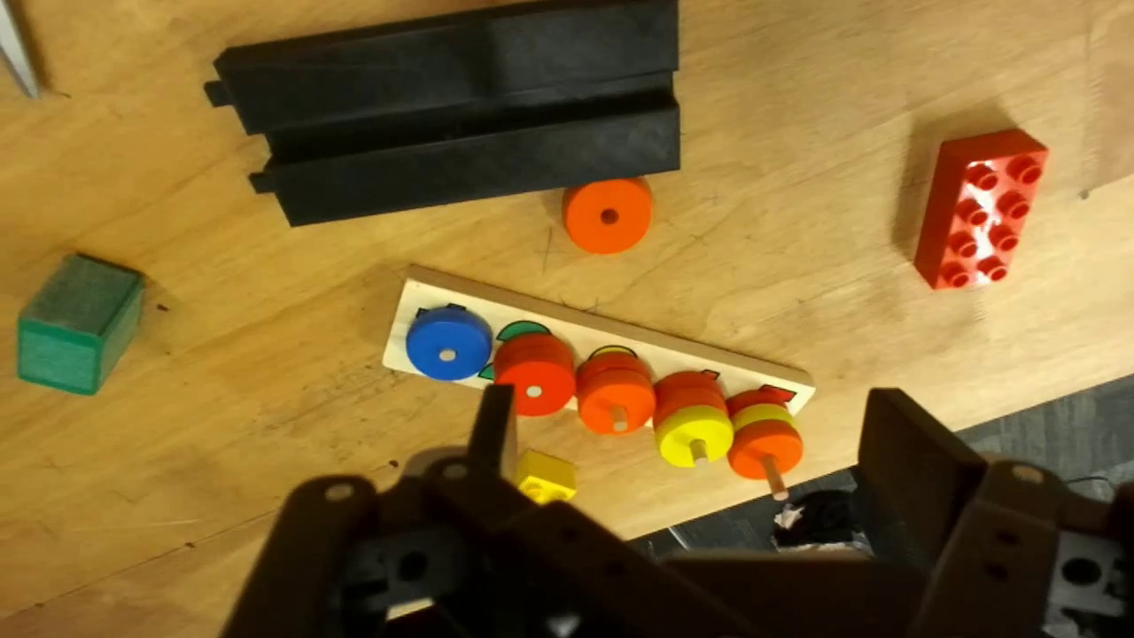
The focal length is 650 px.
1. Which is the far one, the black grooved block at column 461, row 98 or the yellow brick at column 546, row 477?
the yellow brick
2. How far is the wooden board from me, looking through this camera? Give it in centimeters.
roughly 30.0 centimetres
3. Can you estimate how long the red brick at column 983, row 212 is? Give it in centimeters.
roughly 6.6 centimetres
